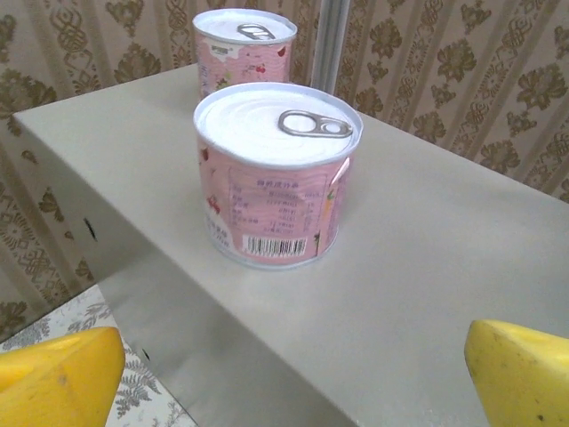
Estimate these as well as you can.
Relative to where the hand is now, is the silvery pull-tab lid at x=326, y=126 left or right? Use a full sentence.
The side of the gripper that the silvery pull-tab lid at x=326, y=126 is on is the right.
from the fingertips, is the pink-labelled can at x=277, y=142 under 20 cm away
Yes
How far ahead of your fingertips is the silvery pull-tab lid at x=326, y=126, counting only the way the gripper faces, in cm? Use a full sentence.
Looking down the gripper's axis, the fingertips are behind the silvery pull-tab lid at x=326, y=126 by 8.8 cm.
